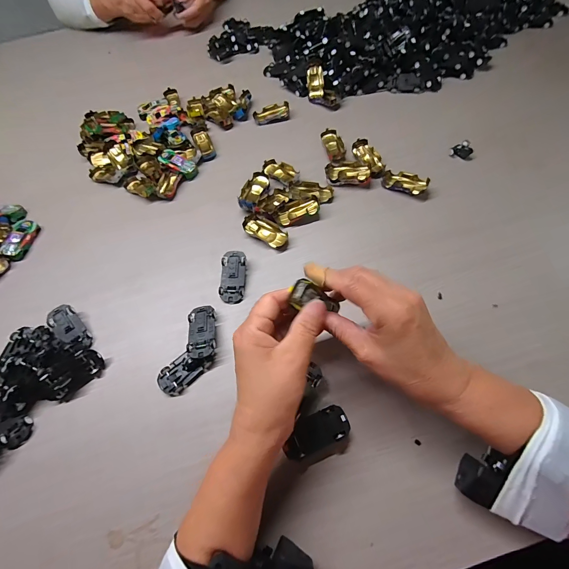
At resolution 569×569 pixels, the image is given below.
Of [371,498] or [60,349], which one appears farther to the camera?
[60,349]

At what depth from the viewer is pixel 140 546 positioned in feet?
0.87

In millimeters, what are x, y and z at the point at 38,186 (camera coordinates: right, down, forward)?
(-413, -164, 507)

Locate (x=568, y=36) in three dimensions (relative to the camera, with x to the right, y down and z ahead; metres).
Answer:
(0.545, -0.476, 0.580)

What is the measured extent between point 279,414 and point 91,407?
0.24 metres

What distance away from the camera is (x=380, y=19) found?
1.800 ft

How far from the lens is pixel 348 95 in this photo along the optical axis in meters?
0.55

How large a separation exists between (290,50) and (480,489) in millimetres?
735

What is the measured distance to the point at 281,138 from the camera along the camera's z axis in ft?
1.64

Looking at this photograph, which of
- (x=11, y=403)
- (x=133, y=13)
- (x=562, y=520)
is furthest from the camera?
(x=133, y=13)

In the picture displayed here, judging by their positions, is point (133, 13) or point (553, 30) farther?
point (133, 13)

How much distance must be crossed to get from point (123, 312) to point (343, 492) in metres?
0.32

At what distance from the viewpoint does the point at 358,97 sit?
54.0 centimetres

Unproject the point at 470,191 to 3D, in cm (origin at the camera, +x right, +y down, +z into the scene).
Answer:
(26.0, -12.9, 42.2)

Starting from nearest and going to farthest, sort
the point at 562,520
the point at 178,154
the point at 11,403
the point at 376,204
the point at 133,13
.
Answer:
the point at 562,520, the point at 11,403, the point at 376,204, the point at 178,154, the point at 133,13

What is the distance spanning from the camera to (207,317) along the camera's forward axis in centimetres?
35.3

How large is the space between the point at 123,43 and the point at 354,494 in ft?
3.27

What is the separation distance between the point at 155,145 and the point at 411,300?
0.48 metres

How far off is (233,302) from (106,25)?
2.747ft

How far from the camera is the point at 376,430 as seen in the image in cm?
29.5

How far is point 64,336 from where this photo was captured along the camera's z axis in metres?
0.36

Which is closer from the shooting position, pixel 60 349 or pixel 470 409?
pixel 470 409

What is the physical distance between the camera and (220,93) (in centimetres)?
55.4
